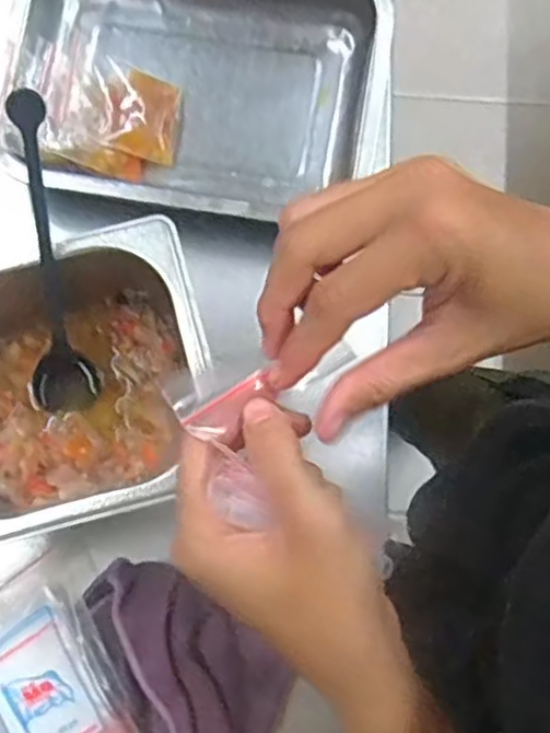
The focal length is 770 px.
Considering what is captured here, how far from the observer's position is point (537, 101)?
149.6 centimetres

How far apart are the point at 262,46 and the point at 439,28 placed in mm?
1049

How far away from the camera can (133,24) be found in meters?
0.58

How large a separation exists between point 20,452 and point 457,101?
1234 millimetres

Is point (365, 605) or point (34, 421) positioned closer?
point (365, 605)

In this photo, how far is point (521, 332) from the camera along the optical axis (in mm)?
269

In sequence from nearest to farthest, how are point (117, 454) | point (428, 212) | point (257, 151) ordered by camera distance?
point (428, 212) < point (117, 454) < point (257, 151)

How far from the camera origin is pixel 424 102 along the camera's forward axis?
4.807 feet

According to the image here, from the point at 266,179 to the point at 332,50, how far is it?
4.32 inches

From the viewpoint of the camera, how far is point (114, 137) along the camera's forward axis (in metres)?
0.54

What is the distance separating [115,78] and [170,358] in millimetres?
207

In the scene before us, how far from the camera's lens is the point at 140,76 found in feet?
1.80

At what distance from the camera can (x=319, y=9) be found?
1.854 ft

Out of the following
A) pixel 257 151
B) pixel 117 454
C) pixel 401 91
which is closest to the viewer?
pixel 117 454

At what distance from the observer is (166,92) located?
560mm

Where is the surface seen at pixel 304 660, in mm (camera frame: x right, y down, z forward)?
(10, 101, 264)

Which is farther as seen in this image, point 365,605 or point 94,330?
point 94,330

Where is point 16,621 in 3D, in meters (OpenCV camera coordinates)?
(-0.162, 0.161, 0.475)

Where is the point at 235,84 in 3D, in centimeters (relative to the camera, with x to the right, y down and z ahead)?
(-2.9, -20.5, 57.2)

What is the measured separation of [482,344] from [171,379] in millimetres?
255

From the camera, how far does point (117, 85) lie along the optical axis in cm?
54.1

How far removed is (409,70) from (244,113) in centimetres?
99.8

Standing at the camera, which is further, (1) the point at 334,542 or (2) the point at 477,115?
(2) the point at 477,115
